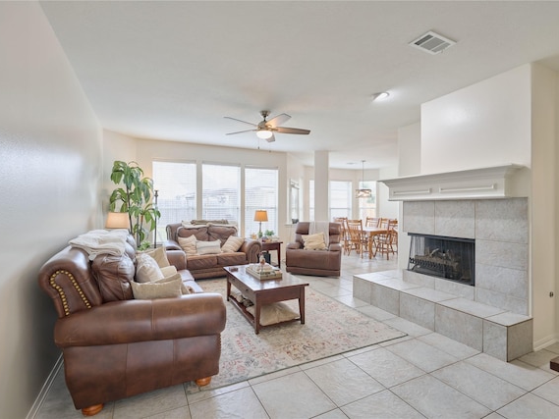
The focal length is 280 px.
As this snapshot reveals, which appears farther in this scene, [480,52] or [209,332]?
[480,52]

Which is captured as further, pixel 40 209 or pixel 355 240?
pixel 355 240

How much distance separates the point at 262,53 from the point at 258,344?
8.90 ft

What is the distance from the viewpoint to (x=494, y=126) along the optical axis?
9.66ft

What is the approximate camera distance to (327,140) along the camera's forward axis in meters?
5.73

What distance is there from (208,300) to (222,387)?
2.22ft

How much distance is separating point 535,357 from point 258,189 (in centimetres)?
536

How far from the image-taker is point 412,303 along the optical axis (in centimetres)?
328

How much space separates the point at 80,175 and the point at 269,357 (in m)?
2.84

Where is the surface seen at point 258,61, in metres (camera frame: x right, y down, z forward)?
(-0.20, -1.40, 2.59)

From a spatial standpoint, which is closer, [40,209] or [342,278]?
[40,209]

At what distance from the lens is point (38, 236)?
1878 millimetres

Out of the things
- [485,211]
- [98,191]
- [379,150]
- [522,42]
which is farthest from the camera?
[379,150]

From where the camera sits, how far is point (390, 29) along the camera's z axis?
2148mm

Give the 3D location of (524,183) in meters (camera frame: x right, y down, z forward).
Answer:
(2.31, -0.25, 2.71)

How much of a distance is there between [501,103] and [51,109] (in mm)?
4152

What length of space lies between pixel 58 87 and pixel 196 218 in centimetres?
397

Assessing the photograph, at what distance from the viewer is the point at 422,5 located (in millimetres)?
1888

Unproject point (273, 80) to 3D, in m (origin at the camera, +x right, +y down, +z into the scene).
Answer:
(-0.07, -1.40, 3.00)

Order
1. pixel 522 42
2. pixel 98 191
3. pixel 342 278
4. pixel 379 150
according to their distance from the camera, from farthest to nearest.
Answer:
pixel 379 150
pixel 342 278
pixel 98 191
pixel 522 42

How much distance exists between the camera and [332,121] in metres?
4.44

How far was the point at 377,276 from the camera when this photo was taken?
13.4ft

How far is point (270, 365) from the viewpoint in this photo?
2315 mm
